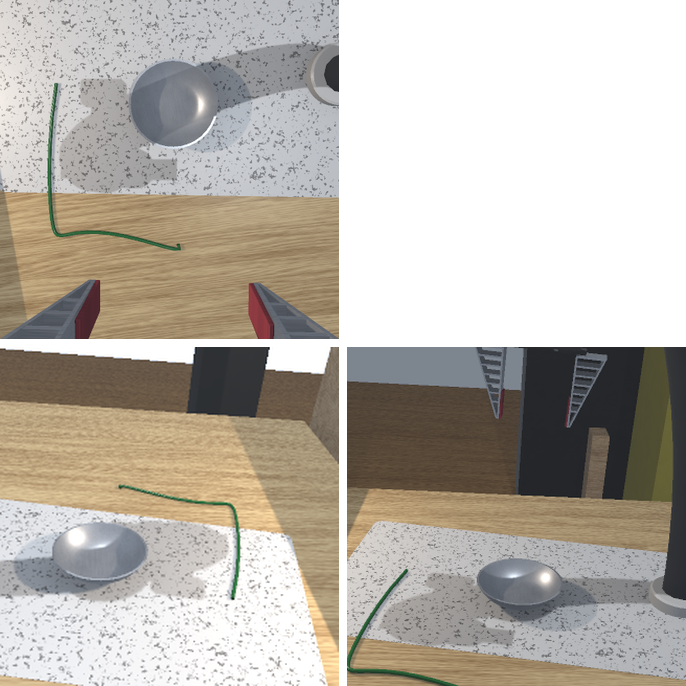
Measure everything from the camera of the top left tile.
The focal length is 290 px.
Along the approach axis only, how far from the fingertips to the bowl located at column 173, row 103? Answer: 12.1 inches
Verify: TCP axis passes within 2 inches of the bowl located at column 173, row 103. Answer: no
